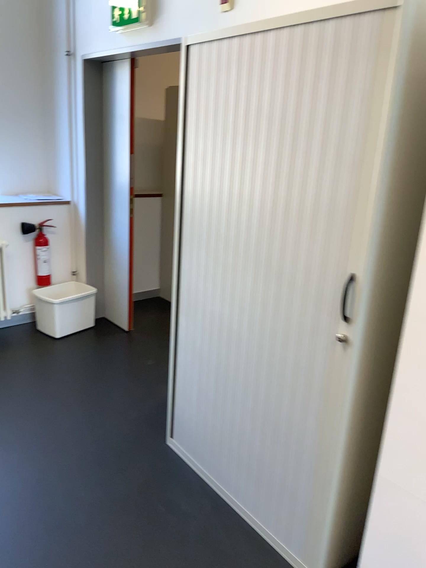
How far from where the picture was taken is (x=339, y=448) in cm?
154

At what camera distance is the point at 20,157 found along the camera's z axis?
3.90m

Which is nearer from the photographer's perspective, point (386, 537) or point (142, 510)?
point (386, 537)

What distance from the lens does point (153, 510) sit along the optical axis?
1.99 metres

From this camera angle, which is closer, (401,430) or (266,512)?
(401,430)

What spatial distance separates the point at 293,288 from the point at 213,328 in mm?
509

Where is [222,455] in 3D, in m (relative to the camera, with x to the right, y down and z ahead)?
(0.04, 0.77, 2.05)

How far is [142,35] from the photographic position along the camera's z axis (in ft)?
9.24

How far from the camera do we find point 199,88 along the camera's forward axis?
186 cm

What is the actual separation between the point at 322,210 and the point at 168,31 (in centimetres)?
168

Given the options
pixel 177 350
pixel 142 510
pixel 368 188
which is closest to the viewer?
pixel 368 188

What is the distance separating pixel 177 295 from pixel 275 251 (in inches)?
27.6

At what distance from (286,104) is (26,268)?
2828mm

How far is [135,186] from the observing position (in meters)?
4.40

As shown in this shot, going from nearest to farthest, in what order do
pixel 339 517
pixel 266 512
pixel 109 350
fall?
pixel 339 517 < pixel 266 512 < pixel 109 350

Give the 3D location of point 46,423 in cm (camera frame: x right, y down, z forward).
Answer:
(-88, 78, 251)

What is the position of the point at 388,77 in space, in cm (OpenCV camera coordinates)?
(45, -51, 121)

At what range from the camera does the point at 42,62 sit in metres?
3.84

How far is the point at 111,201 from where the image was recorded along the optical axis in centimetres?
362

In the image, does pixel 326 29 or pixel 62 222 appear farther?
pixel 62 222

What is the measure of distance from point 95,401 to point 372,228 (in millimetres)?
2001

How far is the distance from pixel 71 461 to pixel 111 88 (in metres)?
2.53

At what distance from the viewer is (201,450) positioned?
2.17 metres
